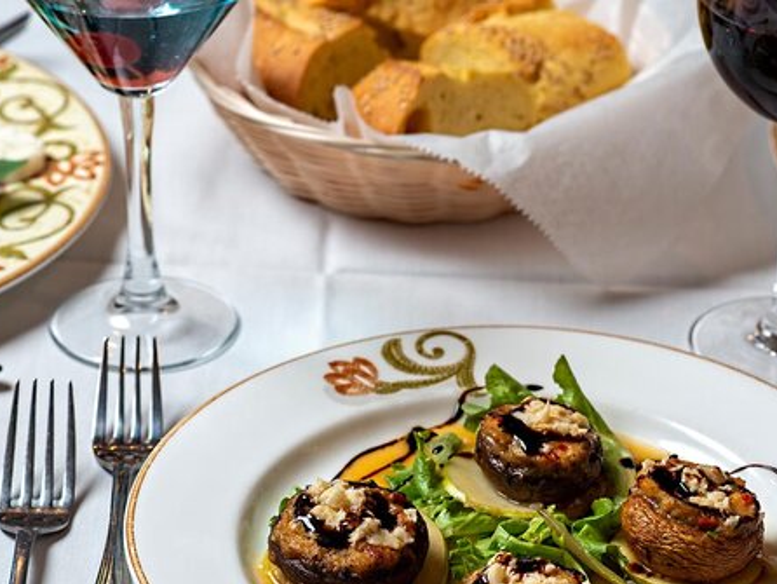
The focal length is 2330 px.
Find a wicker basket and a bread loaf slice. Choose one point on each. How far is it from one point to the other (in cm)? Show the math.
Wicker basket: pixel (354, 168), depth: about 96.6 cm
Bread loaf slice: pixel (535, 54), depth: about 104.4 cm
Gap across the image: about 9.5 cm
Depth gap = 104.4 - 96.6 = 7.8 cm
Straight-line distance = sqrt(gap across the image^2 + depth gap^2) = sqrt(9.5^2 + 7.8^2) = 12.3 cm
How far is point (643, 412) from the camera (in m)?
0.839
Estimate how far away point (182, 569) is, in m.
0.733
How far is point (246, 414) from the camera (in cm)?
81.6
